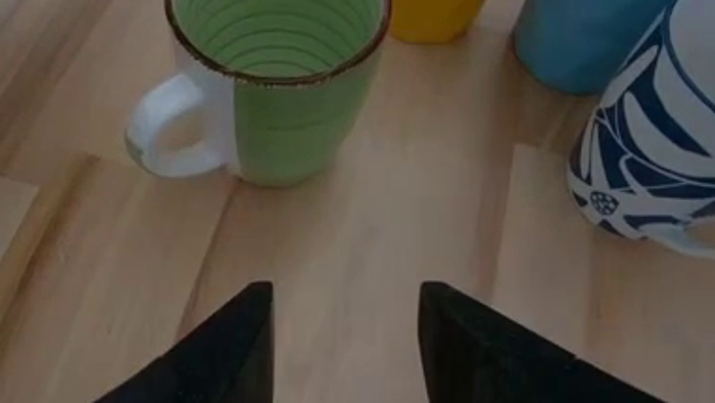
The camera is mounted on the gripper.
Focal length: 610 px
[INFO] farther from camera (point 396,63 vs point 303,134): point 396,63
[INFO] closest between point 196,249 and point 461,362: point 461,362
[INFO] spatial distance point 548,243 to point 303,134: 149mm
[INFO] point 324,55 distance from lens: 283mm
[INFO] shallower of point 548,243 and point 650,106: point 650,106
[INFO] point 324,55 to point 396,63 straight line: 89mm
